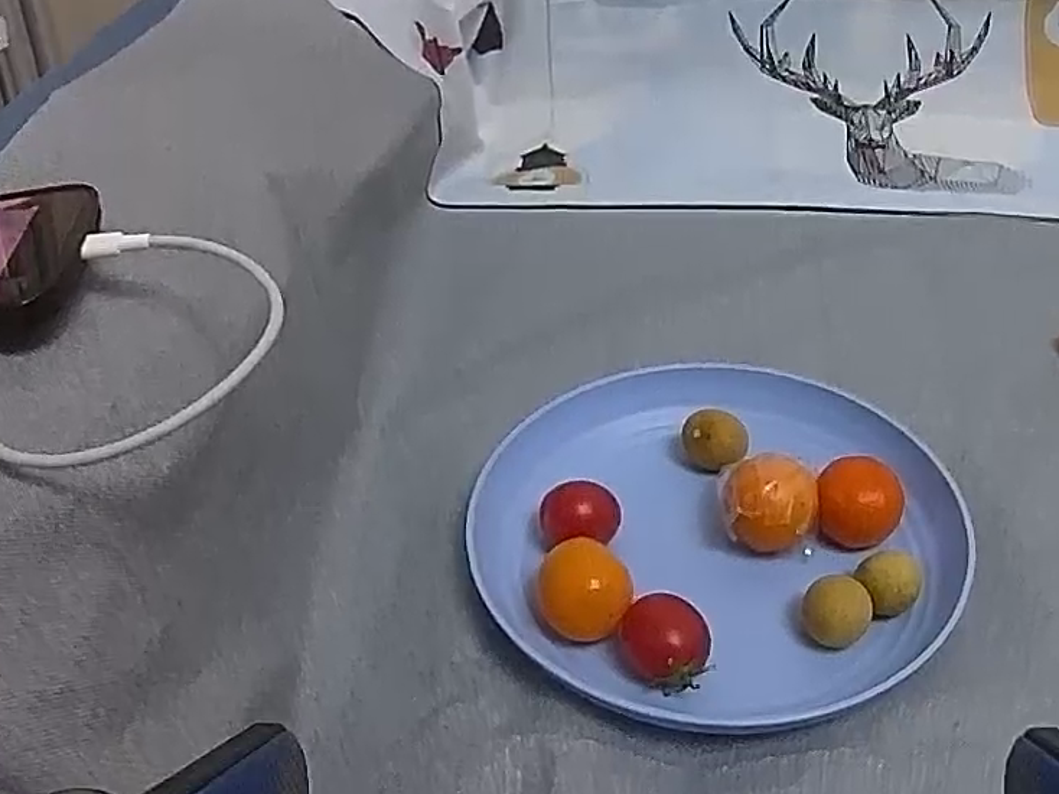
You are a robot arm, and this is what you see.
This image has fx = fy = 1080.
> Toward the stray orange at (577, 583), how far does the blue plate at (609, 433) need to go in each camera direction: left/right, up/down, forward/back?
Left: 0.3 inches, down: 2.2 inches, back: 3.5 inches.
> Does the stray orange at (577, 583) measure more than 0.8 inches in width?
Yes.
